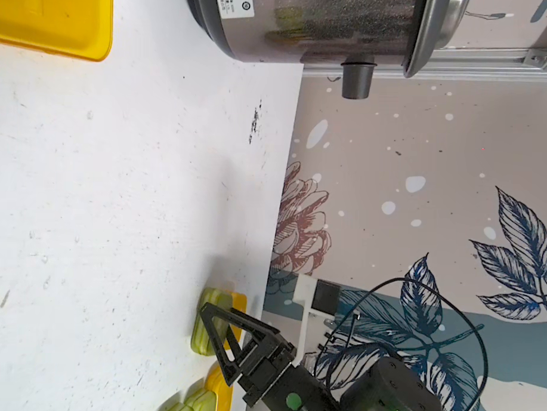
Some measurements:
Compute the depth of the spot at pixel (125, 250) in camera coordinates. Measure in millimetres. Just the number. Answer: 279
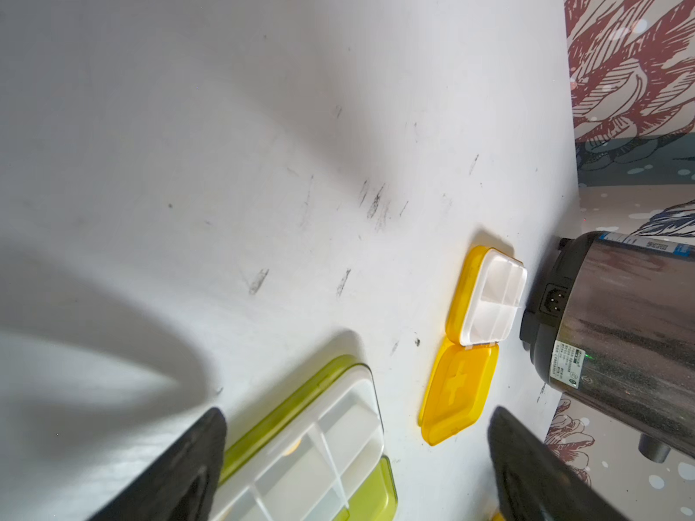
Compute the depth of the spot at pixel (625, 308) in camera coordinates. Measure in millimetres. Just the number. Answer: 262
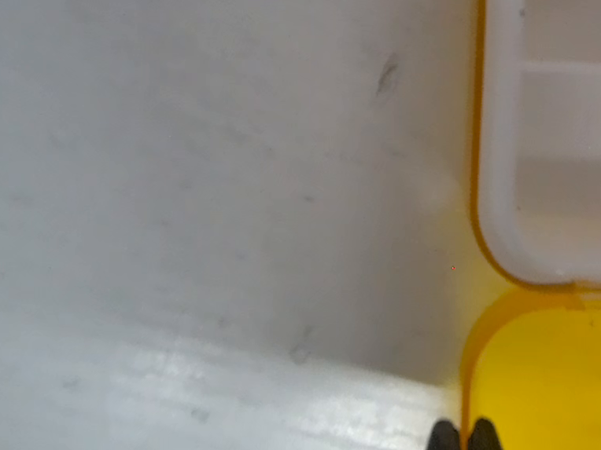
Compute the depth of the spot at pixel (293, 133) in camera coordinates. Measure in millimetres. Just the number. Answer: 97
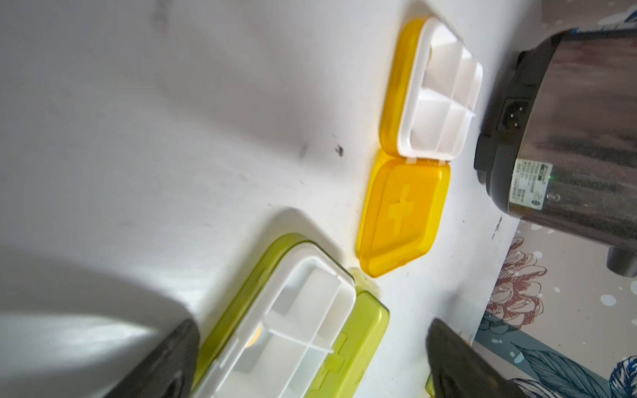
Compute the depth of the spot at pixel (523, 289) in camera coordinates. Measure in millimetres. Just the number. Answer: 717
